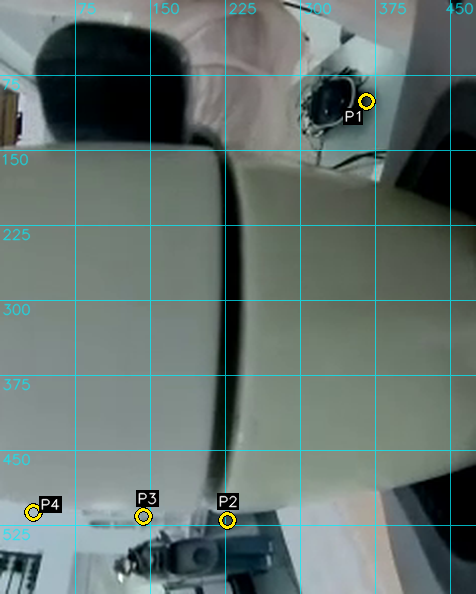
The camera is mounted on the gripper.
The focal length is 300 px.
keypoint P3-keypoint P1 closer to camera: Keypoint P1
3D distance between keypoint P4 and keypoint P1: 4.9 metres
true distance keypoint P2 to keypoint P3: 0.9 metres
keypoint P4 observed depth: 2.5 metres
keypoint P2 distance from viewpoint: 2.6 metres
